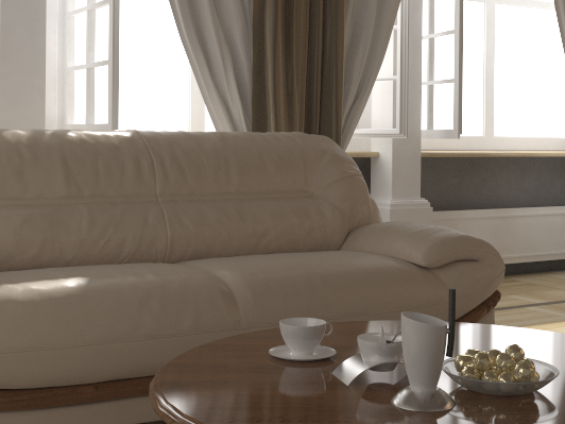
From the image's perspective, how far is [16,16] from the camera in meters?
4.08

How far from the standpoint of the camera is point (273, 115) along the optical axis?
418 centimetres

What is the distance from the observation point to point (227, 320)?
2722mm

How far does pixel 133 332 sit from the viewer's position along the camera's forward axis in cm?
258

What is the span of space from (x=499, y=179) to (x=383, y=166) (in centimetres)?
118

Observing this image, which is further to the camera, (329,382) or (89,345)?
(89,345)

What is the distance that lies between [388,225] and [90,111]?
1.68 m

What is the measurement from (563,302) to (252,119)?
209cm

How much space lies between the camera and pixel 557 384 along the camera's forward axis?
1887 mm

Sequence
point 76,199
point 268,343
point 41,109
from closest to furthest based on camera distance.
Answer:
point 268,343 → point 76,199 → point 41,109

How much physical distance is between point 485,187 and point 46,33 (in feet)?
9.64

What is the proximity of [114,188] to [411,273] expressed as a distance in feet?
3.38

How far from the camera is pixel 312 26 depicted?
437 cm

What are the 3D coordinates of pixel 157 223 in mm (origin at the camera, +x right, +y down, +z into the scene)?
(-417, 37, 3172)

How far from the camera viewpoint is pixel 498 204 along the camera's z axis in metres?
6.06

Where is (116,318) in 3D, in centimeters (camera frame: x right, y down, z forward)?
(-44, 28, 256)

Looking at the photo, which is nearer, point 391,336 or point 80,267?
point 391,336

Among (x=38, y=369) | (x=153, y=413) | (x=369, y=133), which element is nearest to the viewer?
(x=38, y=369)

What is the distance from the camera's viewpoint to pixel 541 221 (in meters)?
6.11

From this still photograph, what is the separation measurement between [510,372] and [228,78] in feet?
8.78

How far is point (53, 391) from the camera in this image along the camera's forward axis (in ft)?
8.25

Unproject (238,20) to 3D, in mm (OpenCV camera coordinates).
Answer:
(-199, -862, 4205)

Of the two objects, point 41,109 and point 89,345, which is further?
point 41,109
